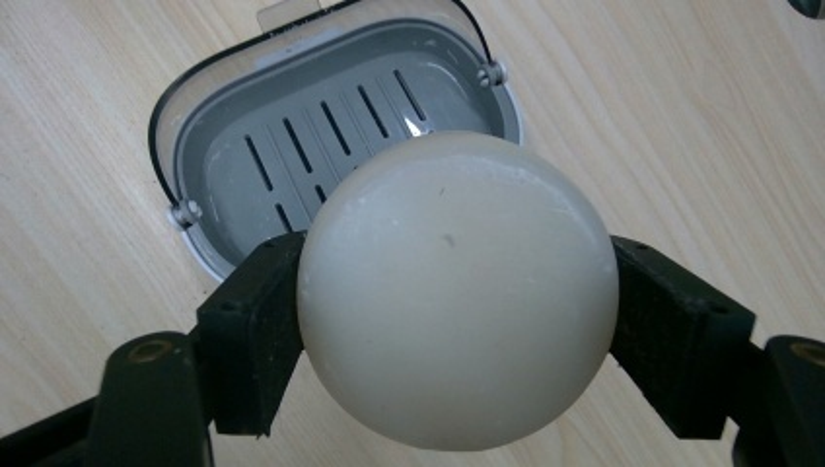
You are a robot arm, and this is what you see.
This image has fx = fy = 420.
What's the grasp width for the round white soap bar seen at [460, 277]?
~61 millimetres.
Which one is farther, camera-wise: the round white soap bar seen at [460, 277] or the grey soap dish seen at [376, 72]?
The grey soap dish.
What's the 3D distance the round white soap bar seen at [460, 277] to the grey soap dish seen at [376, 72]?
~122 millimetres.
